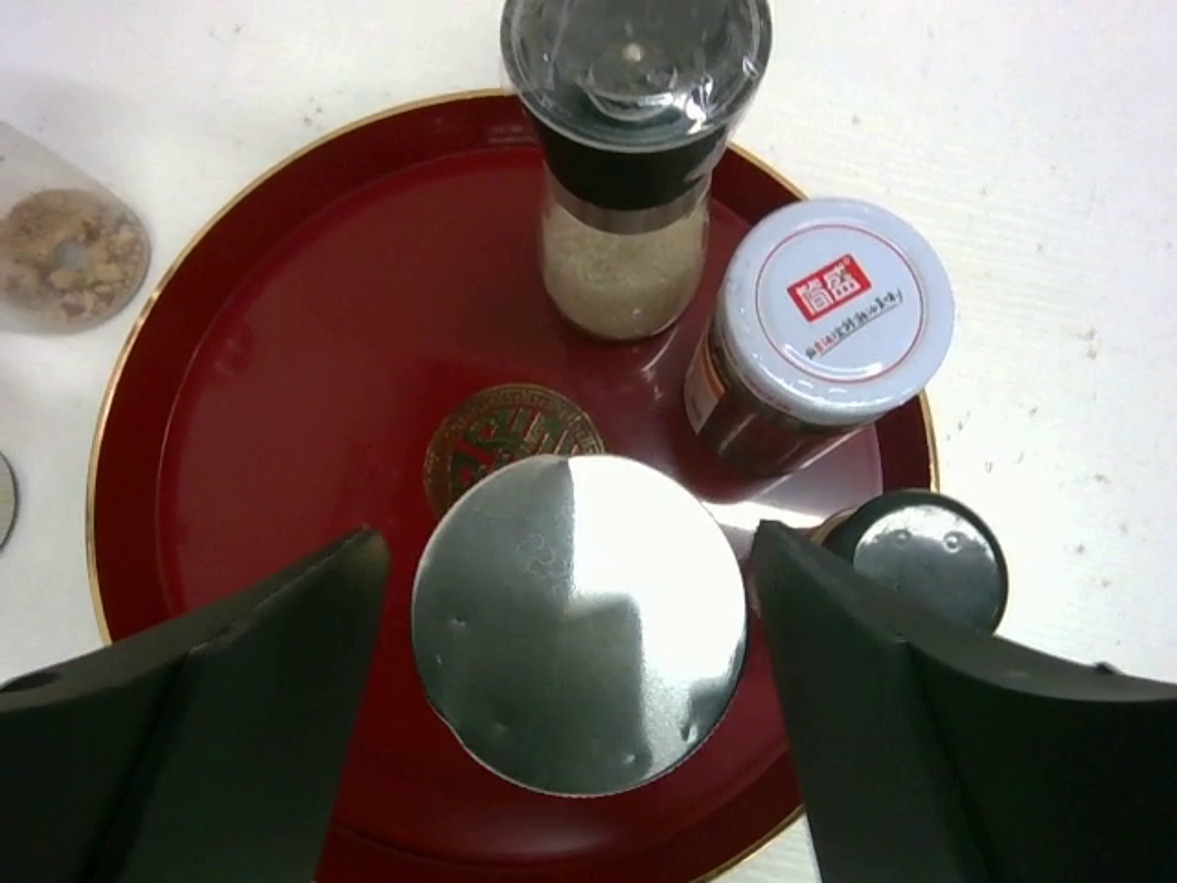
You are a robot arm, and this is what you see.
Query: will need to grip the silver-capped bottle, how wide is it
Say it as you would aloud.
Result: Fifty-five millimetres
Query: depth of the red tray
Say it as you would aloud.
Result: Two hundred eighty-nine millimetres
Query: Could you work out the distance between the red tray located at (276,348) and the silver-capped bottle located at (580,626)? Say it as you would aloud.
Result: Two hundred twenty-two millimetres
Query: I'd like the distance from the camera to the silver-capped bottle. Say it as you would aloud.
Result: One hundred nineteen millimetres
